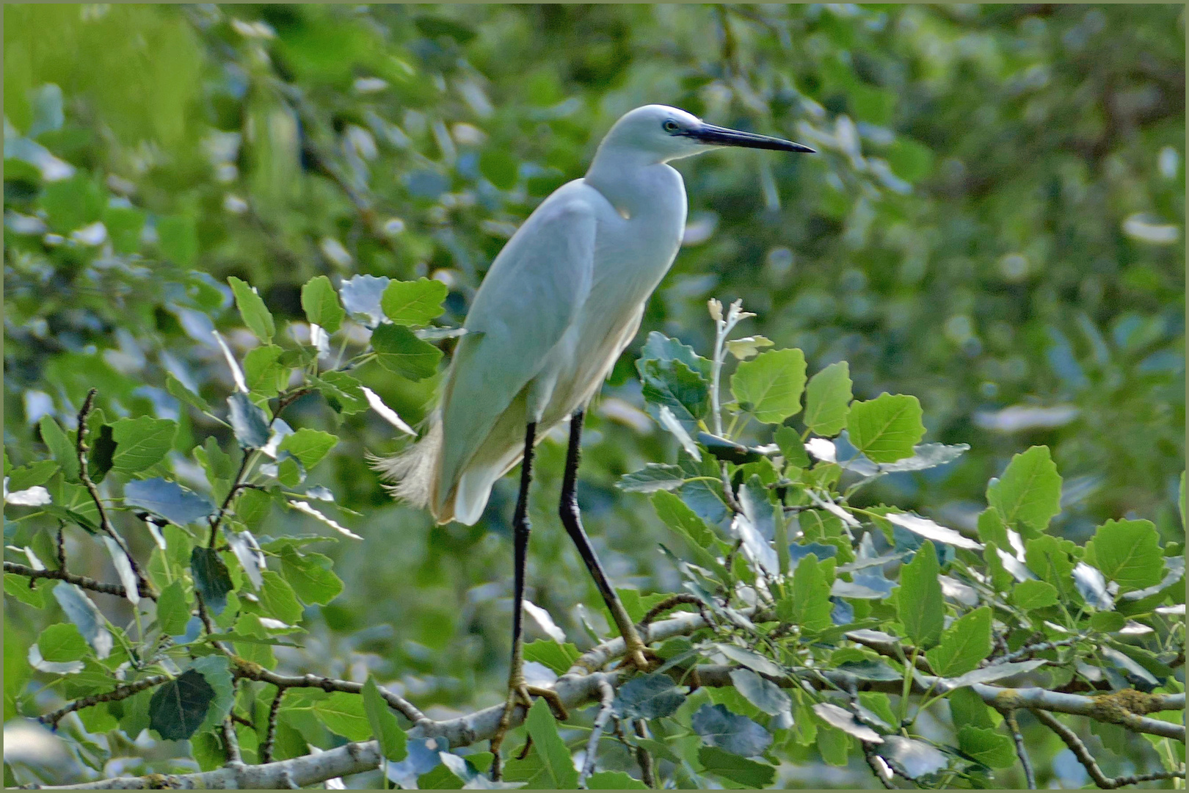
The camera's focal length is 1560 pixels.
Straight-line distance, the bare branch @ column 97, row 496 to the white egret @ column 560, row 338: 38 centimeters.
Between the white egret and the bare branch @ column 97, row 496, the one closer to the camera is the bare branch.
